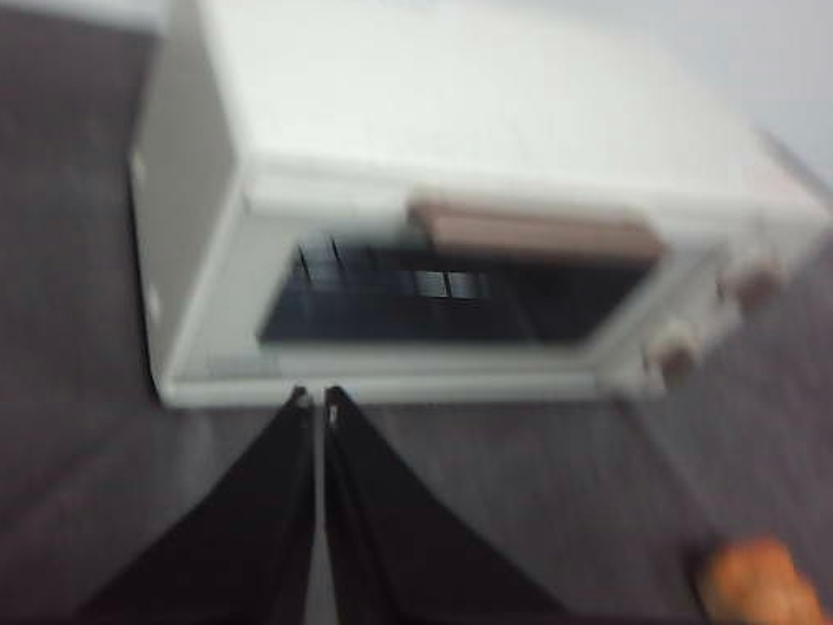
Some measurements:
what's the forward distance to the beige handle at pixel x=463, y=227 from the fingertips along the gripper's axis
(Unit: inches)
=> 7.2in.
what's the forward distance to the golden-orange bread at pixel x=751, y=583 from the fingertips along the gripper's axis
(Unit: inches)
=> 8.5in.
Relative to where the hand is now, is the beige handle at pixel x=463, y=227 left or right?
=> Right.
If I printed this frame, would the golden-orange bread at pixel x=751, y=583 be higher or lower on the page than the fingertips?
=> Lower.
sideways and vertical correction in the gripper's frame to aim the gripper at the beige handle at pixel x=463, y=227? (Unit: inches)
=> 2.4in right and 1.5in down.
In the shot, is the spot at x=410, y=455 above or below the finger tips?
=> Below.
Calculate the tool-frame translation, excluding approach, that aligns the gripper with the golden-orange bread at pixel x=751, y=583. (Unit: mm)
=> 247mm right and 267mm down.
